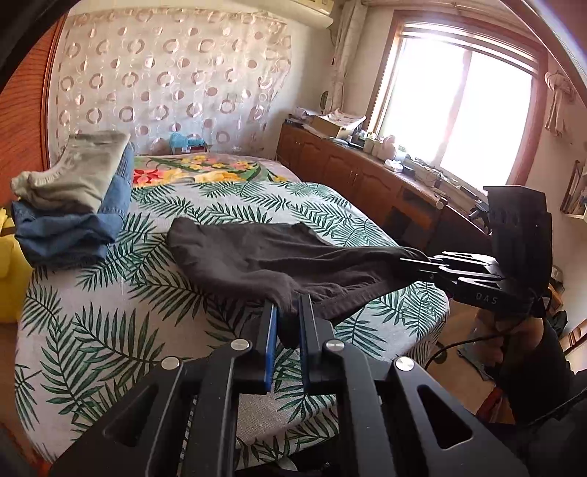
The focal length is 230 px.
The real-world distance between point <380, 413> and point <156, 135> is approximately 7.1 feet.
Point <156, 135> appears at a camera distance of 5.2 feet.
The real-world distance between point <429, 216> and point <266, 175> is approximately 3.3 feet.
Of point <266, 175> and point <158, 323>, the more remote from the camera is point <266, 175>.
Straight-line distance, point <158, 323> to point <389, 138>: 6.3 feet.
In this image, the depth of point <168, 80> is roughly 4.3 feet.
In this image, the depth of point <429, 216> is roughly 3.8 feet.
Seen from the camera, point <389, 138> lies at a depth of 5.1 feet.
